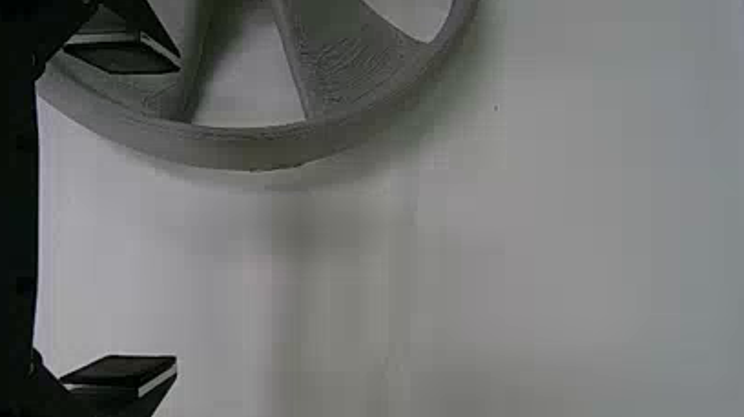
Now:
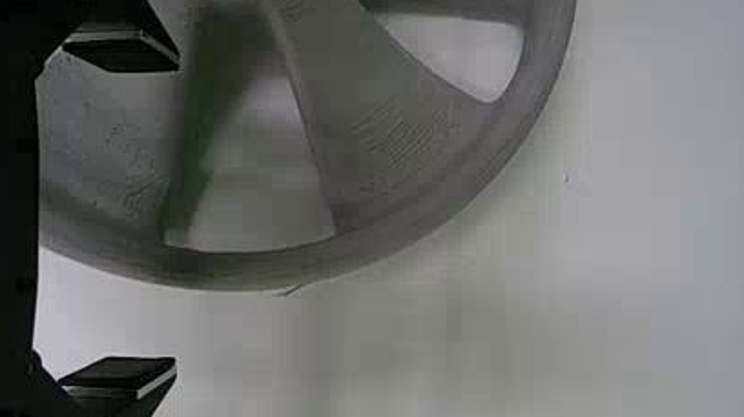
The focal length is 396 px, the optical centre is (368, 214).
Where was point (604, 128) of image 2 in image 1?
[522, 71]
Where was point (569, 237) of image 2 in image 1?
[500, 152]
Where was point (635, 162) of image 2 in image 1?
[548, 97]
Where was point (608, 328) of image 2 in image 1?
[536, 223]
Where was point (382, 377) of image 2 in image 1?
[351, 260]
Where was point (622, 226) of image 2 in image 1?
[542, 145]
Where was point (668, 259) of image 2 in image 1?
[580, 170]
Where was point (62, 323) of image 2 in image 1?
[82, 212]
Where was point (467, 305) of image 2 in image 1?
[420, 202]
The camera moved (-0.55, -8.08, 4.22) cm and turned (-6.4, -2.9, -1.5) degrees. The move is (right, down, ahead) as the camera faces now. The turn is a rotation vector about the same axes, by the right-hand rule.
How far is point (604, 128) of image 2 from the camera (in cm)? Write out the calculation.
In image 1: (522, 71)
Lens distortion: small
Without the rotation = (522, 71) rotated by (6.4, 2.9, 1.5) degrees = (558, 20)
Shift in y = 20 - 128 = -108 px
Pixels from centre = 20 - 214 = -194 px
Depth = (focal length · move down - pixels from centre · move ahead) / shift = (396 · (-8.08) - (-194) · 4.22) / (-108) = (-3199.68 - (-818.68)) / (-108) = -2381 / (-108) = 22.0 cm
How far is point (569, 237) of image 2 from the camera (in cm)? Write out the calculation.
In image 1: (500, 152)
Lens distortion: small
Without the rotation = (500, 152) rotated by (6.4, 2.9, 1.5) degrees = (528, 108)
Shift in y = 108 - 237 = -129 px
Pixels from centre = 108 - 214 = -106 px
Depth = (focal length · move down - pixels from centre · move ahead) / shift = (396 · (-8.08) - (-106) · 4.22) / (-129) = (-3199.68 - (-447.32)) / (-129) = -2752.36 / (-129) = 21.3 cm
